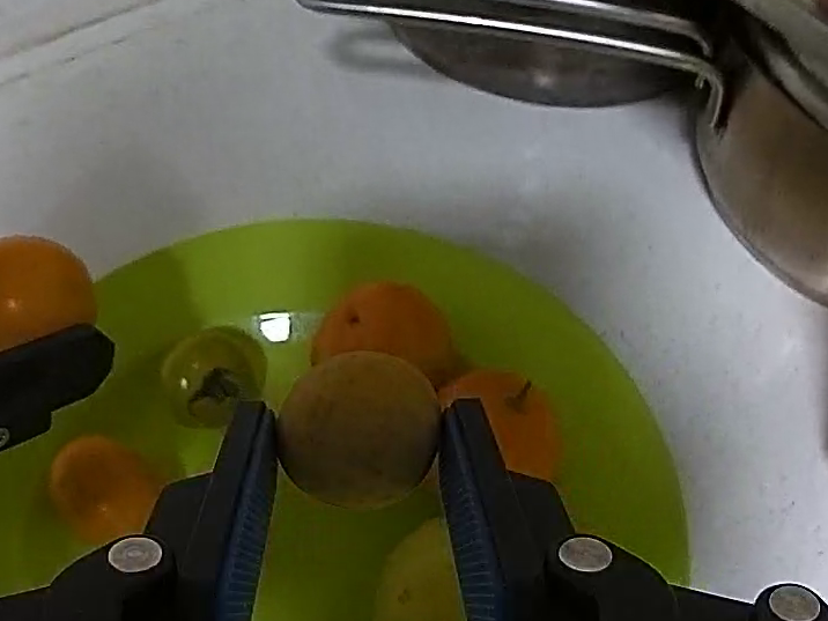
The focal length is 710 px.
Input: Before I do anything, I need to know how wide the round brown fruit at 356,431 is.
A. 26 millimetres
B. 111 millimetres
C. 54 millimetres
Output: A
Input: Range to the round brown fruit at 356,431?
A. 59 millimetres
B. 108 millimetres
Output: B
